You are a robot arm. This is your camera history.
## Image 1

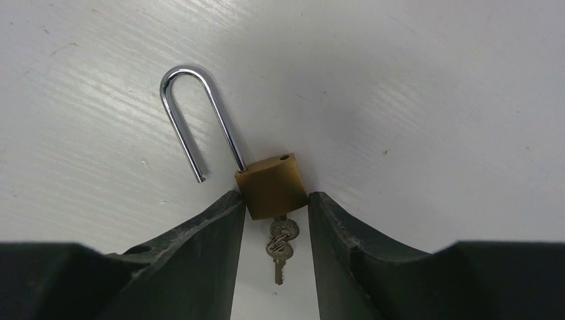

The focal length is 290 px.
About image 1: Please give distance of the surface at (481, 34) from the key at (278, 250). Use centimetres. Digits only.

14.4

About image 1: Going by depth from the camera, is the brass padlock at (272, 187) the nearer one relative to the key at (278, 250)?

Yes

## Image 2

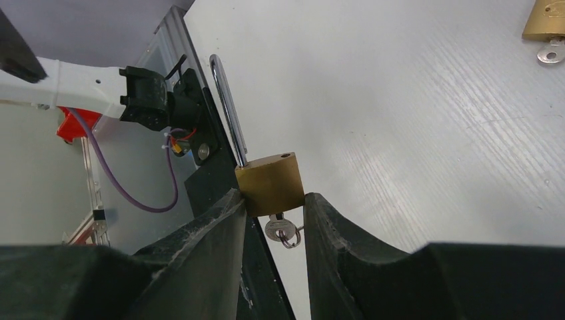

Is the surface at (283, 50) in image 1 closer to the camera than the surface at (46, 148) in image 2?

Yes

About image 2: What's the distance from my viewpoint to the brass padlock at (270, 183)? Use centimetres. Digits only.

13.7

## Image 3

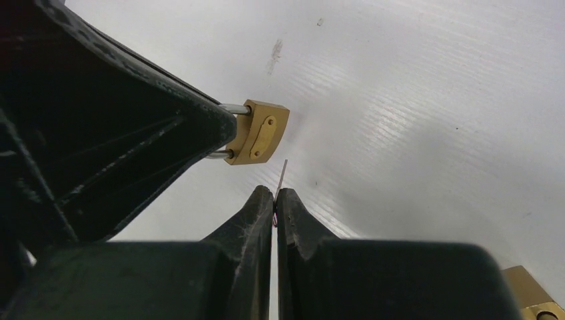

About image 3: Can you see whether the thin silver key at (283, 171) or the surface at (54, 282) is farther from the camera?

thin silver key at (283, 171)

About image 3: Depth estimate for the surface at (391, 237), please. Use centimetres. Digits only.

18.0

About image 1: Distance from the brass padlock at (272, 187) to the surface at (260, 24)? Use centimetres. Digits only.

7.3

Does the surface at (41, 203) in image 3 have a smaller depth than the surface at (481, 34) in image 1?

Yes

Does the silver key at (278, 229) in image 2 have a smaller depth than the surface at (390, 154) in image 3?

Yes

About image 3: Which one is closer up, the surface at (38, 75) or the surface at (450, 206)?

surface at (38, 75)

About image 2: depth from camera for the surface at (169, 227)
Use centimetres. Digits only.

59.2

